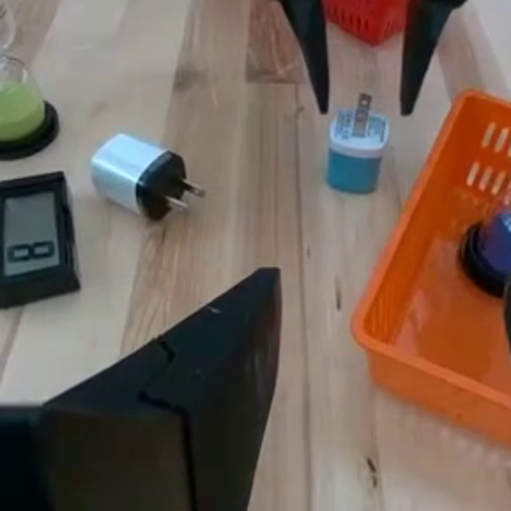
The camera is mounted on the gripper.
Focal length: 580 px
Operator: width of the adapter @ (137, 168) (centimetres)?
Robot: Maybe 5 cm.
